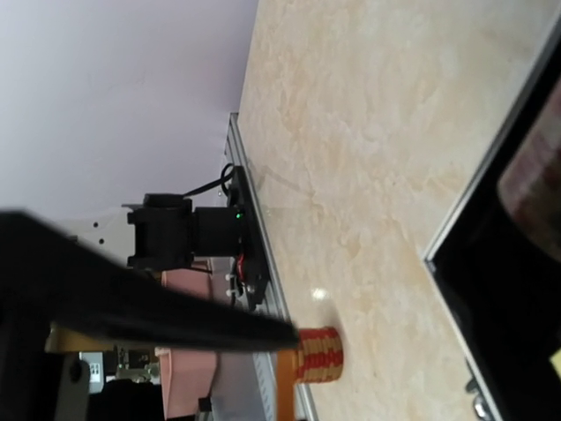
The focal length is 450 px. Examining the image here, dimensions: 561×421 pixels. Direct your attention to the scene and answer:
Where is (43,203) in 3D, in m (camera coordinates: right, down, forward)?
(-0.418, -0.012, 0.739)

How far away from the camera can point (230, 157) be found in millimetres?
698

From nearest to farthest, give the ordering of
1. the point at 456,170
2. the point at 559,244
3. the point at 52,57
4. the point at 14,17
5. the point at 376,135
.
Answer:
the point at 559,244 < the point at 456,170 < the point at 376,135 < the point at 14,17 < the point at 52,57

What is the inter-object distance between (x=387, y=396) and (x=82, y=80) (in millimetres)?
570

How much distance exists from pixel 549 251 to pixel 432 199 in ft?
0.366

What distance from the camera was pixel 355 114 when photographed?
11.32 inches

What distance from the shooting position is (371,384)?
0.259 meters

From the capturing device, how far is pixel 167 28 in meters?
0.568

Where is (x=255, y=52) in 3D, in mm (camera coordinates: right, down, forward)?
(-32, -200, 551)

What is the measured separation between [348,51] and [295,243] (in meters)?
0.174

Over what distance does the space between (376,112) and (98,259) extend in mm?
199

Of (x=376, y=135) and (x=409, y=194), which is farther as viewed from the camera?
(x=376, y=135)

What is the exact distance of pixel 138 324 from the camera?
0.324ft

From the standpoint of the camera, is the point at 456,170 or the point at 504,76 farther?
the point at 456,170

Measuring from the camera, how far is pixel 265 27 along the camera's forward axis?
50.7cm

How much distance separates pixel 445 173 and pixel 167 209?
1.150ft

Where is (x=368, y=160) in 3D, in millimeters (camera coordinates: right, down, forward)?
(53, -30, 270)

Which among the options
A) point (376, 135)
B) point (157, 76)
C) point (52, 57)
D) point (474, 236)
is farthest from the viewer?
point (157, 76)

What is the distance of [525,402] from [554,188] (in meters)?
0.064

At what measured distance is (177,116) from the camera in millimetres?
678

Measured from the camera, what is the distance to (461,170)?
18.7 cm

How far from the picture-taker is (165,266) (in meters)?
0.487

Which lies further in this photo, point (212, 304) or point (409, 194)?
point (409, 194)
